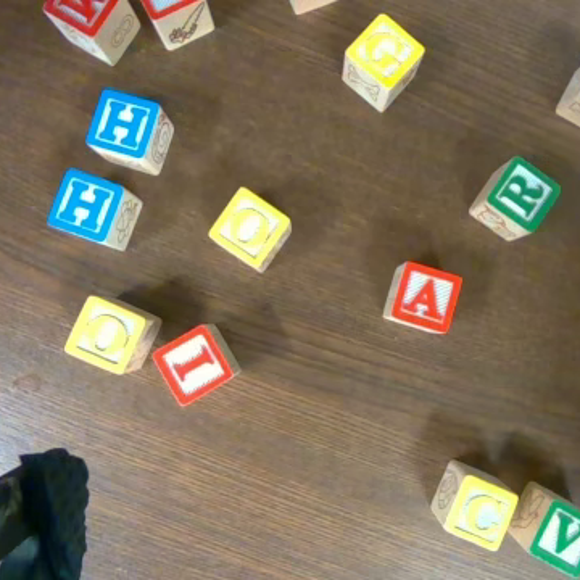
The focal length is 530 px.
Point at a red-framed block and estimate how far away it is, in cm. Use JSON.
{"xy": [198, 364], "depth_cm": 25.5}
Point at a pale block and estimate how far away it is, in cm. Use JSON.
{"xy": [474, 505], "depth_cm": 25.9}
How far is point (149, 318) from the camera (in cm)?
26.3
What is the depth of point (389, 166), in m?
0.298
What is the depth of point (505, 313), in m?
0.297
